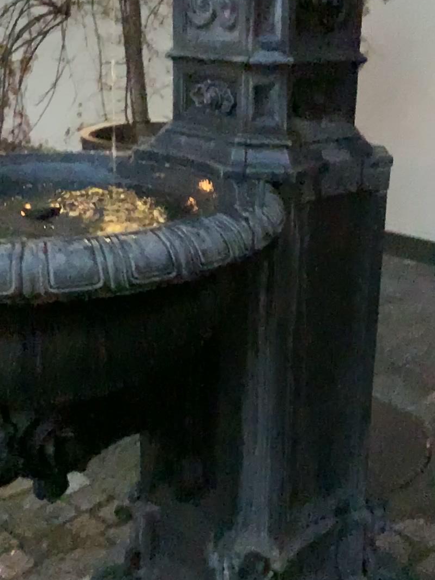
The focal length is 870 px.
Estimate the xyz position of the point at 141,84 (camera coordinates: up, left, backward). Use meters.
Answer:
(0.60, 0.22, -2.55)

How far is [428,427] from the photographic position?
8.48 ft

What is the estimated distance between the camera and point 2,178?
1369 millimetres

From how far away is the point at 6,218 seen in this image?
52.5 inches

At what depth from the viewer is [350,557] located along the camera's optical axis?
1.61 metres

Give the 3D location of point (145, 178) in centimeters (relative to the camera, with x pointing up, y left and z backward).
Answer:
(17, 11, -134)

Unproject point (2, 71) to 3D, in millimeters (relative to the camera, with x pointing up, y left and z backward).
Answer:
(665, 653, -2656)

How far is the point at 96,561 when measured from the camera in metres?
1.92

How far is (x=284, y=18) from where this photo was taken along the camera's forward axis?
48.4 inches

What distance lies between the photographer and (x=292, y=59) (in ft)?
4.14

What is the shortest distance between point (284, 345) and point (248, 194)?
33 centimetres

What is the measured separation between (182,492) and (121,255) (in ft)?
2.39

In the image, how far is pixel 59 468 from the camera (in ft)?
4.10

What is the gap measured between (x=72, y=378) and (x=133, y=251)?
0.18 meters

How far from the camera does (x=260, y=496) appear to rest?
1.43 m

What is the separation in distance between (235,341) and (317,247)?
21 centimetres
